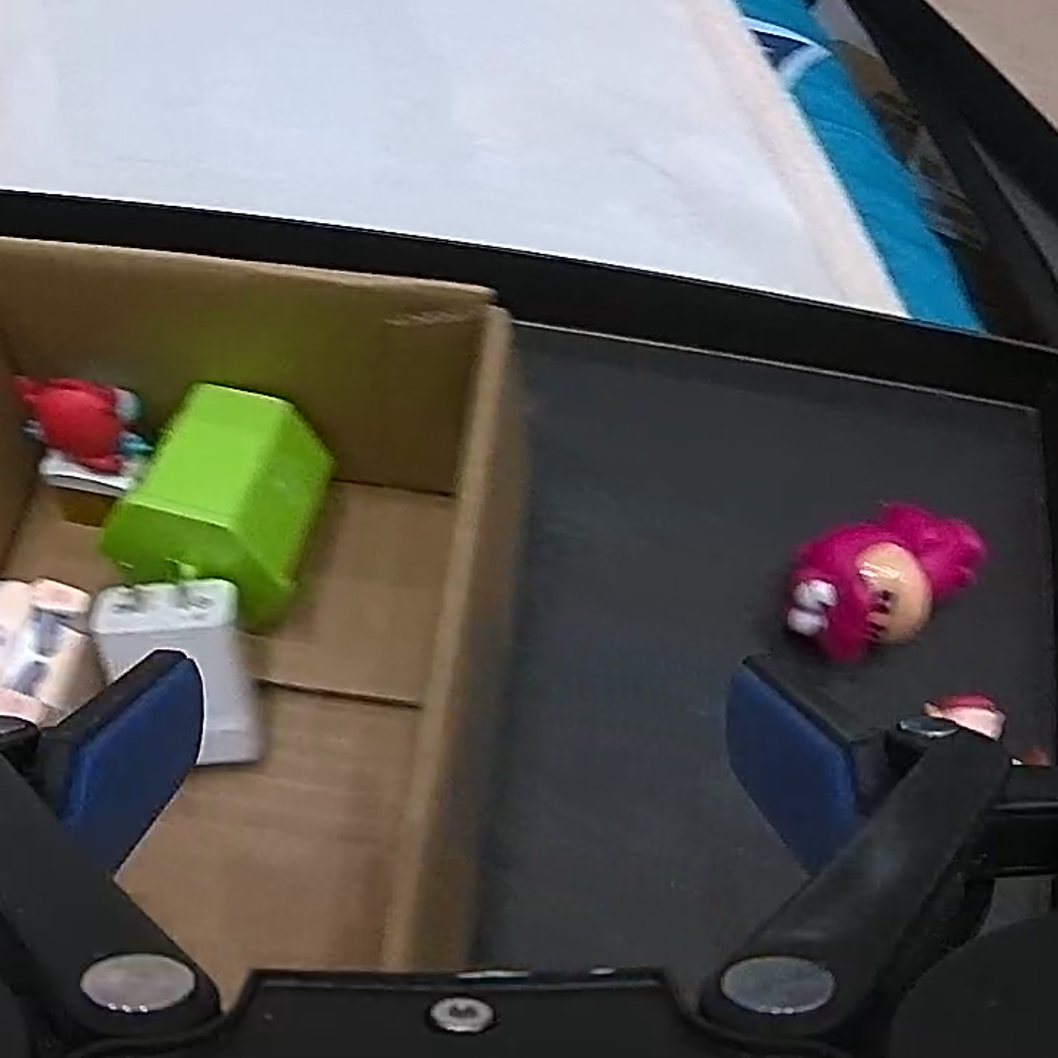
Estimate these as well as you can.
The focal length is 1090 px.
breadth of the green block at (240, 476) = 5 cm.
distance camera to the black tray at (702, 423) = 36 cm.
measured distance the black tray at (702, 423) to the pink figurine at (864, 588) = 9 cm.
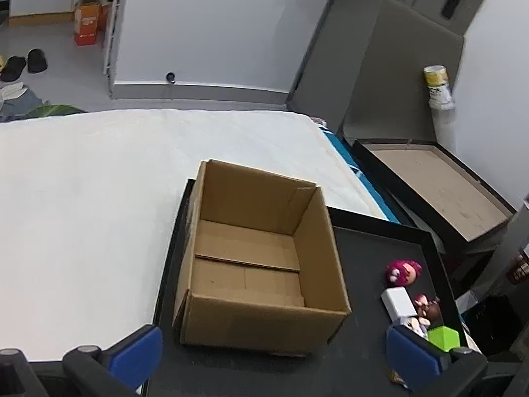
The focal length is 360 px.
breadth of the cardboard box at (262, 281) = 16 cm.
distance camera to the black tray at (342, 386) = 39 cm.
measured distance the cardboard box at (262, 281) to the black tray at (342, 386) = 16 cm.
